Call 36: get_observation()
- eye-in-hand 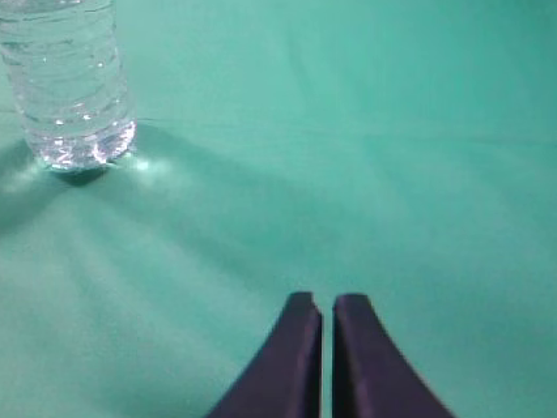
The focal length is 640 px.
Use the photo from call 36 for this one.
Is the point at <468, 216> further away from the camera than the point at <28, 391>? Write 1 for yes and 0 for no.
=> 1
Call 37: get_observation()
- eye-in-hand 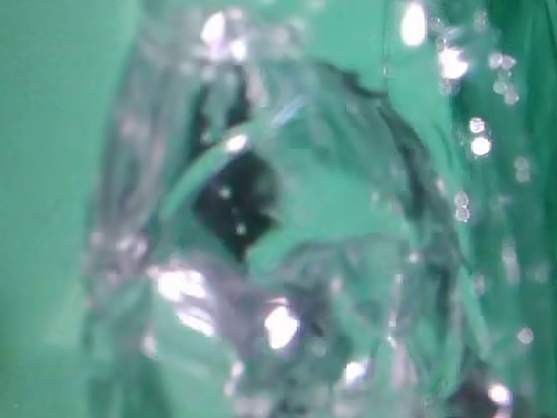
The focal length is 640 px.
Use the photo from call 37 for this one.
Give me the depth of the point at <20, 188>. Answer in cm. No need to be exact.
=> About 19 cm.
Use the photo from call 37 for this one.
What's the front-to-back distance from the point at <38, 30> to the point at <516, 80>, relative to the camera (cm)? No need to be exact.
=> About 20 cm.
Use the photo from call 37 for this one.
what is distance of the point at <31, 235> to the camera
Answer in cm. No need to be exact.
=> About 20 cm.
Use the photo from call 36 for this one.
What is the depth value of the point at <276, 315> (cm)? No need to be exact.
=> About 29 cm.
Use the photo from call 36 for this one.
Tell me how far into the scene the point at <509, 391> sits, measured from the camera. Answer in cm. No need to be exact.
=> About 26 cm.
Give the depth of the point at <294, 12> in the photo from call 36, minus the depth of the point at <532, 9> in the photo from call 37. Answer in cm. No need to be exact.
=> 11 cm.
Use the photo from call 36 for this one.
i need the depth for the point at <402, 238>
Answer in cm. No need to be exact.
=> About 32 cm.
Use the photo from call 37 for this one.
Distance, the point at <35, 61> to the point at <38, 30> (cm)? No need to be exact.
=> About 1 cm.
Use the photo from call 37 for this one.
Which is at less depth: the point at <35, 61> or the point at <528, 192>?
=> The point at <35, 61>.
